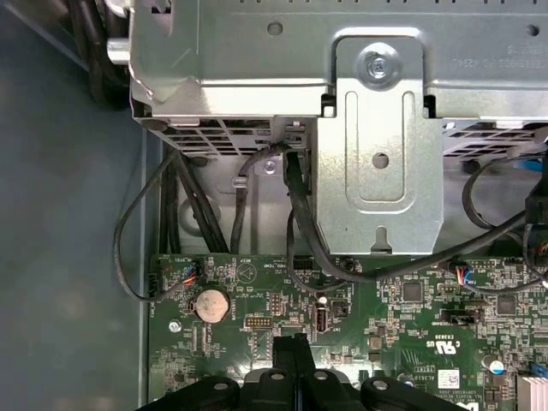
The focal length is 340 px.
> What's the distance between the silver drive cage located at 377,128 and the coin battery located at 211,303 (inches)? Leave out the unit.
5.4
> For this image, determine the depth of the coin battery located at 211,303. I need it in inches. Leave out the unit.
8.0
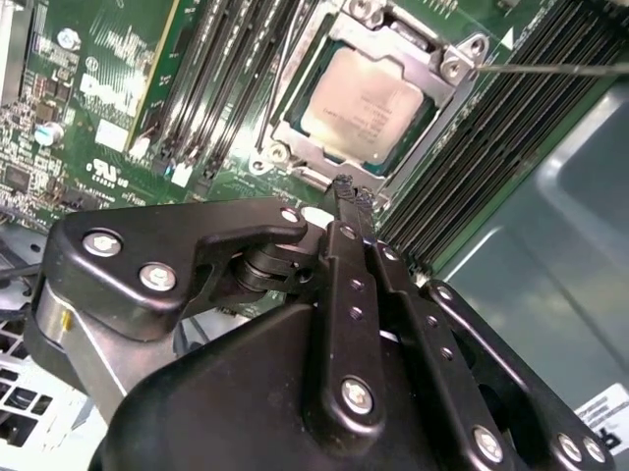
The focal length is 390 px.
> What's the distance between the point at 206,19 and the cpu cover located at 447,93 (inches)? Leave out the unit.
4.1
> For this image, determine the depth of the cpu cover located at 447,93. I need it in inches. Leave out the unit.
6.6
